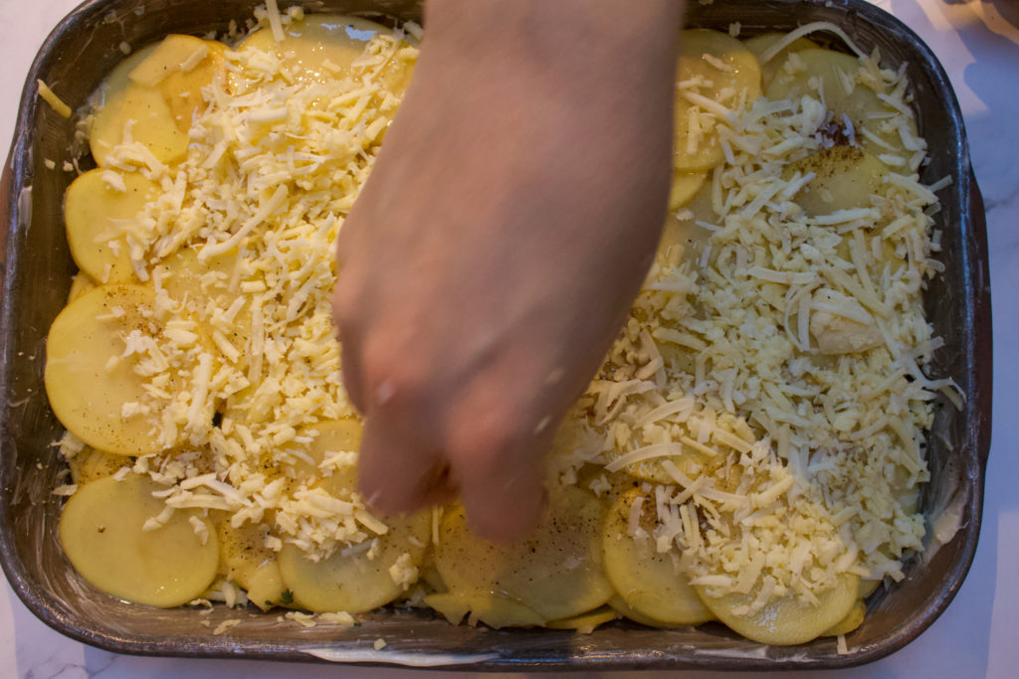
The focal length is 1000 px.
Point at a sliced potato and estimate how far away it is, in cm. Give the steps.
Pixel: (533, 560)
Edges: (435, 560), (600, 558)
Size in pixels = √((600 − 435)² + (560 − 558)²) = 165 px
True size ≈ 6.0 cm
Distance = focal length × true size / size in pixels = 1000 × 6.0 / 165 = 36.4 cm
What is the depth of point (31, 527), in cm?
36.9
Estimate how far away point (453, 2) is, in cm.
25.2
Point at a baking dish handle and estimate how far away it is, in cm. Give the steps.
Pixel: (980, 321)
Edges: (970, 166), (984, 469)
Size in pixels = √((984 − 970)² + (469 − 166)²) = 303 px
True size ≈ 11.3 cm
Distance = focal length × true size / size in pixels = 1000 × 11.3 / 303 = 37.3 cm
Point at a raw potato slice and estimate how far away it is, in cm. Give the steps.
Pixel: (356, 566)
Edges: (334, 422), (358, 610)
Size in pixels = √((358 − 334)² + (610 − 422)²) = 190 px
True size ≈ 7.0 cm
Distance = focal length × true size / size in pixels = 1000 × 7.0 / 190 = 36.8 cm
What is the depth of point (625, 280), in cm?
24.8
